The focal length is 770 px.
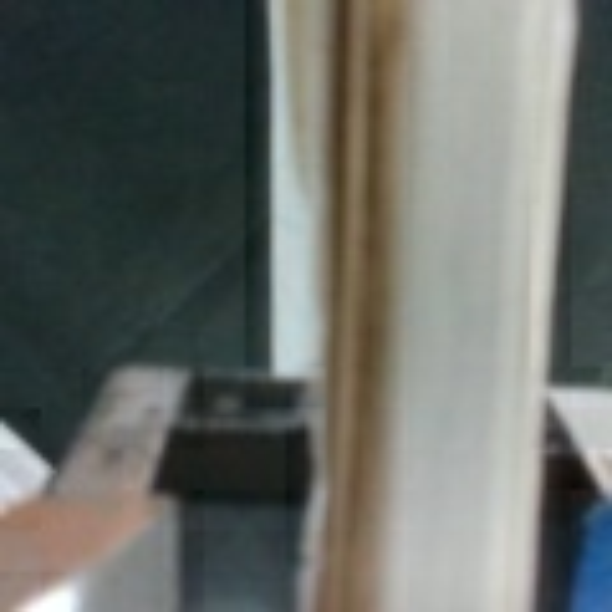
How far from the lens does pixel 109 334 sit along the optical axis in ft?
2.142

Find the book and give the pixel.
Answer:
[436, 308]

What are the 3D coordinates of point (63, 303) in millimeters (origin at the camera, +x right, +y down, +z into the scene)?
(-224, -22, 651)

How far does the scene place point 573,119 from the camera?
521 mm

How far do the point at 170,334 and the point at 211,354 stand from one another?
3.8 centimetres

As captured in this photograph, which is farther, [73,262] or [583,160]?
[73,262]

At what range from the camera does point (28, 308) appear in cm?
66.2

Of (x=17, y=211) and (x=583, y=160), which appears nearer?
(x=583, y=160)

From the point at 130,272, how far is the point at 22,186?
0.106m

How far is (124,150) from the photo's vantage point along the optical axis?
0.585m

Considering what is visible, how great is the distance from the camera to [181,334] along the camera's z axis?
0.637m

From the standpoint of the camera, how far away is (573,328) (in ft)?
1.907

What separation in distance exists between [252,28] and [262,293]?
0.193 m

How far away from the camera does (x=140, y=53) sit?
55.7cm

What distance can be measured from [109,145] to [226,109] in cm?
9.9

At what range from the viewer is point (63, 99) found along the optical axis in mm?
584

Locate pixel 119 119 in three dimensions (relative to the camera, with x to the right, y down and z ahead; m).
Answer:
(-0.157, -0.156, 0.578)
